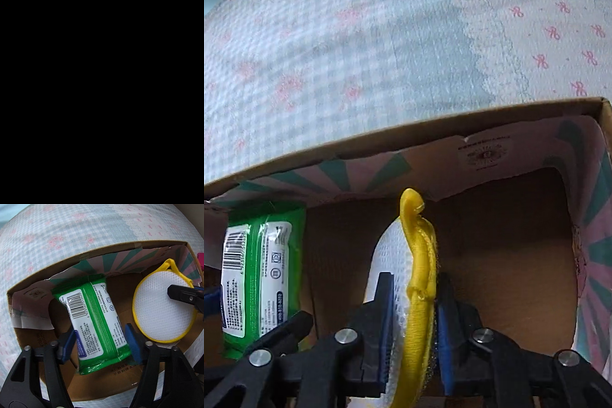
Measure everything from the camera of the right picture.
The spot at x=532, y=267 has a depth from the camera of 177 millimeters.
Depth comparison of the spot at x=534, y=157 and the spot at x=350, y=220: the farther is the spot at x=350, y=220.
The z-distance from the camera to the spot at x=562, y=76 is 186 millimeters.
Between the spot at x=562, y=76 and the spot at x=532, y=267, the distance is 154 millimeters.
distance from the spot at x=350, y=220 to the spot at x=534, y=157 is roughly 147 millimeters
